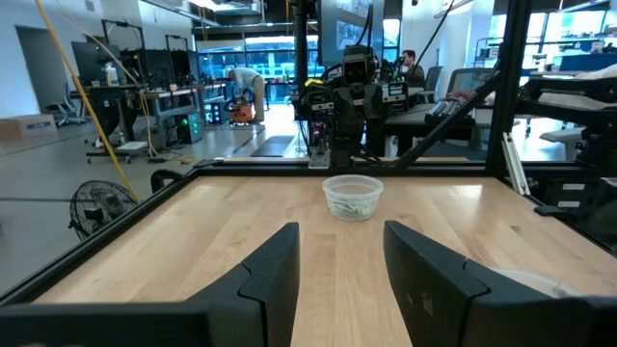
> quick q: the surface at 17,223 under 100 centimetres from the cam? Yes or no?
no
> distance camera the surface at 87,213
(Unit: centimeters) Answer in a sentence.
The z-distance from the camera to the surface at 87,213 is 171 centimetres.
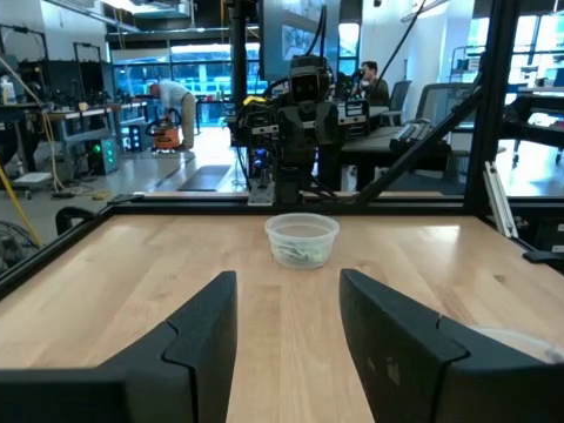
> quick q: the surface at 492,165 under 200 centimetres from the cam? Yes or no?
yes
> distance camera the surface at 62,306
(Unit: centimeters) Answer in a sentence.
The z-distance from the camera to the surface at 62,306 is 44 centimetres.
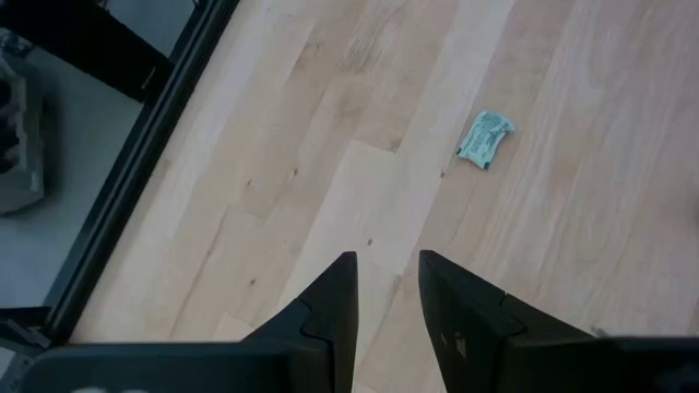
> quick q: the surface at 48,112 under 85 centimetres from the cam? Yes or no?
no
> distance camera the surface at 617,331
(Unit: centimeters) Answer in a sentence.
The z-distance from the camera to the surface at 617,331 is 24 centimetres.
